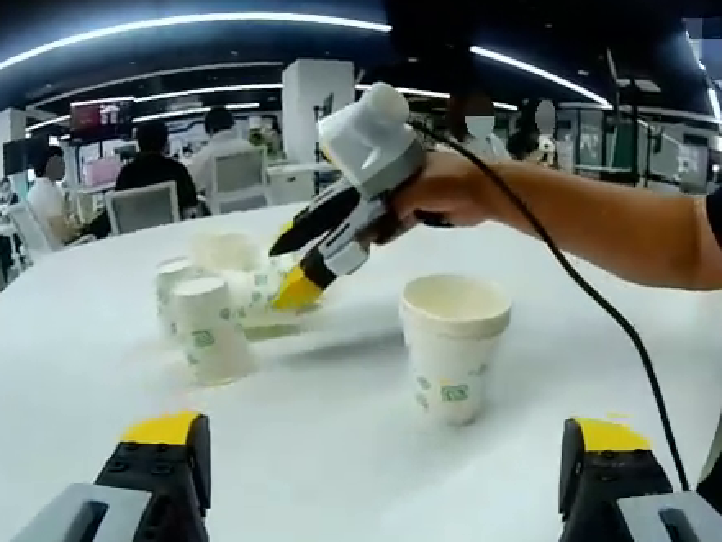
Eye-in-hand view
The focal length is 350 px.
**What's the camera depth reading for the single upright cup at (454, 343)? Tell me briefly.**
Looks like 0.19 m.

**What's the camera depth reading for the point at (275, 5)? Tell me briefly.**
Looks like 2.82 m.

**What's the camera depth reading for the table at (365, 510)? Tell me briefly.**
Looks like 0.16 m.

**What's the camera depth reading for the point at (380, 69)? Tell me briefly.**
Looks like 4.55 m.

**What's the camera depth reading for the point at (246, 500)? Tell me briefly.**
Looks like 0.17 m.

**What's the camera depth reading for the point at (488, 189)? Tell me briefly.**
Looks like 0.26 m.

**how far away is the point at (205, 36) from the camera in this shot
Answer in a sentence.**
The point at (205, 36) sits about 3.41 m away.

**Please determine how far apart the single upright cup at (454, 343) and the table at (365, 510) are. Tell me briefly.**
About 0.11 m, straight-line.

